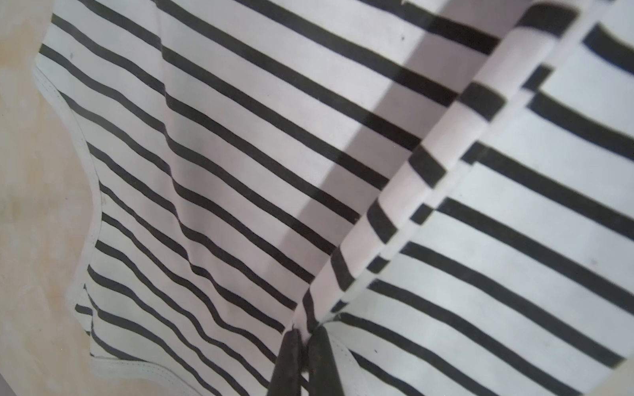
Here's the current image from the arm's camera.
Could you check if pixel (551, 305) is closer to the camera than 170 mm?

Yes.

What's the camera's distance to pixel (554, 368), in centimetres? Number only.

10.1

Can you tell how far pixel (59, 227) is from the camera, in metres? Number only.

0.187

